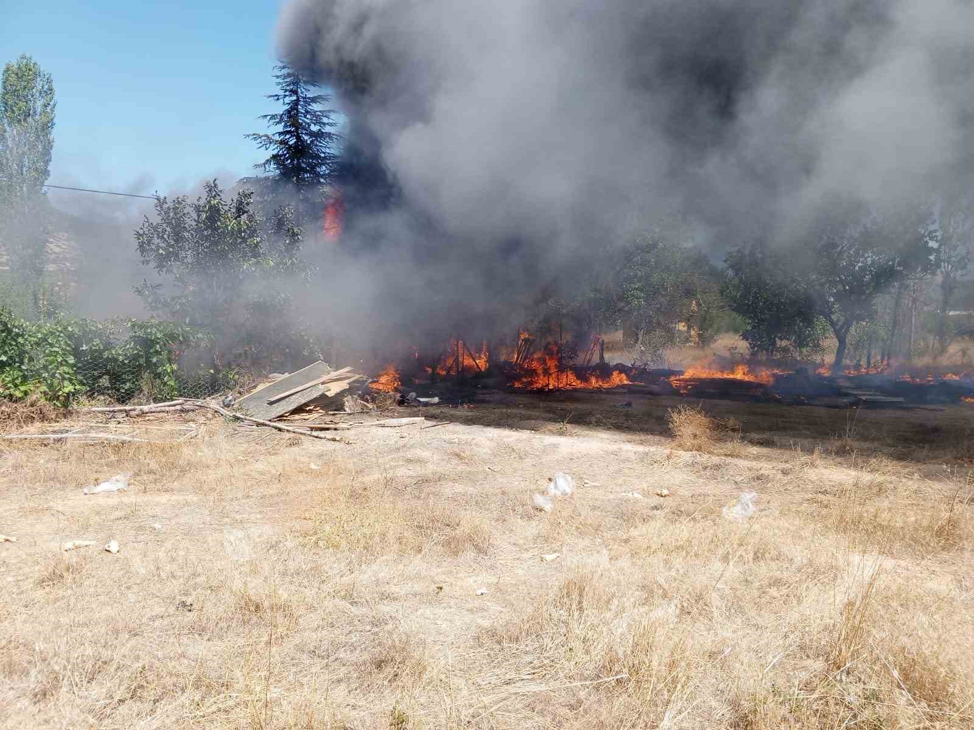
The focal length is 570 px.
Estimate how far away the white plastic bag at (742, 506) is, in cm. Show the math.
Edge pixels: (724, 518), (756, 493)
True size ≈ 38.5 cm
Size in pixels = sqrt((756 - 724)^2 + (518 - 493)^2) = 41 px
Depth = focal length * true size / size in pixels = 570 * 38.5 / 41 = 535.2 cm
